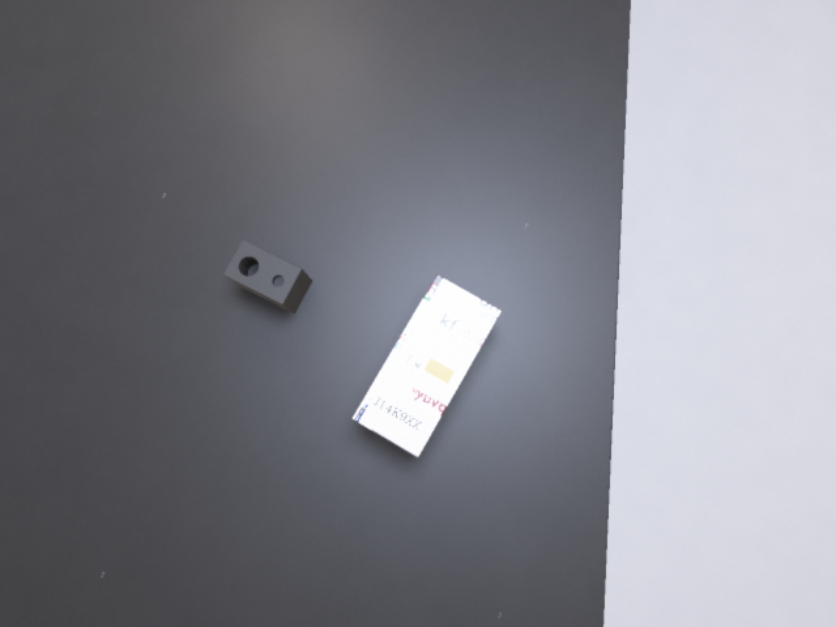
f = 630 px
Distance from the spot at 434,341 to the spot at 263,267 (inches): 7.0 inches
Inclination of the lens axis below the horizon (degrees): 81 deg
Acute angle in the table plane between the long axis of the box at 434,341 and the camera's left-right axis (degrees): 60 deg
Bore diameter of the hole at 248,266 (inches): 0.8 inches
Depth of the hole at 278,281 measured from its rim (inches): 0.3 inches
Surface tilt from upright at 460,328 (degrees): 90 deg
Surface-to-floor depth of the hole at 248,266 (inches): 1.2 inches
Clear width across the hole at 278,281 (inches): 0.5 inches
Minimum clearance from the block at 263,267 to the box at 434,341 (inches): 4.4 inches
